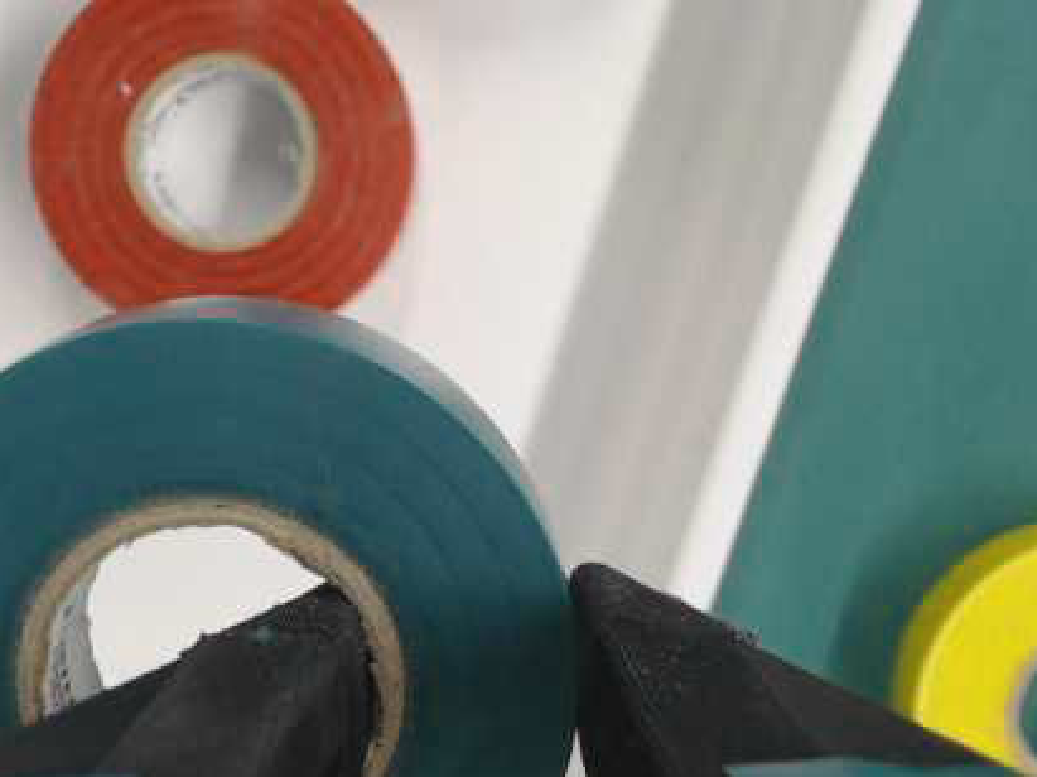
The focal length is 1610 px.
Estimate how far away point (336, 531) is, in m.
0.142
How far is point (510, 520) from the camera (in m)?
0.144
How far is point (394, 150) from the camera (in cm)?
30.6
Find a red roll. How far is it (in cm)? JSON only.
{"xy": [258, 16], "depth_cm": 30.1}
